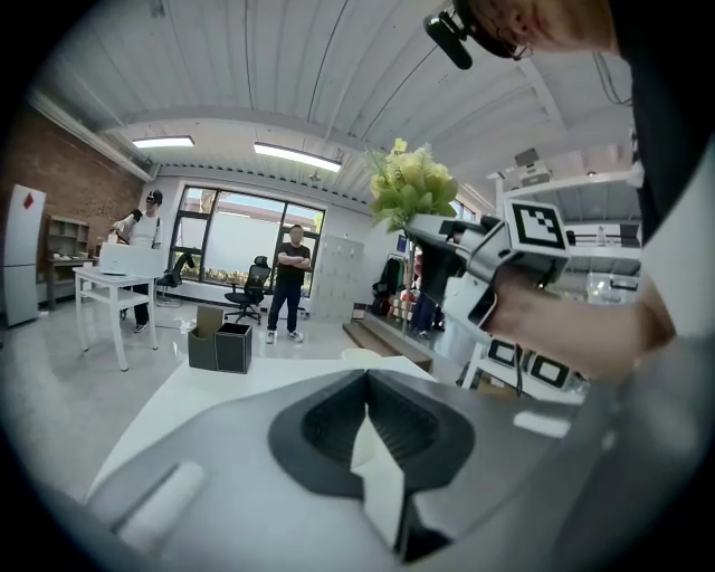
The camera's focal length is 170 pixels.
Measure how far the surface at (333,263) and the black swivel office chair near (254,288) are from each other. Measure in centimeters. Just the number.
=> 156.2
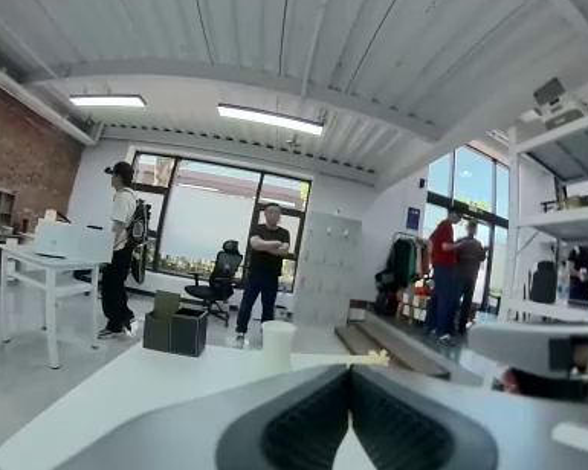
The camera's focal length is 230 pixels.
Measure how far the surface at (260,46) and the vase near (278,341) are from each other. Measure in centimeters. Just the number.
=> 243.2
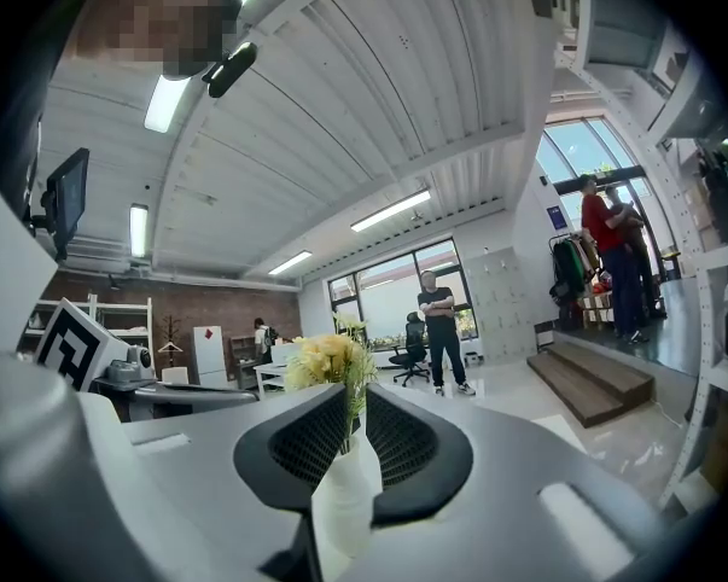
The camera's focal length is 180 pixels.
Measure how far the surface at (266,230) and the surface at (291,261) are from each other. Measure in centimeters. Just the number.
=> 75.2
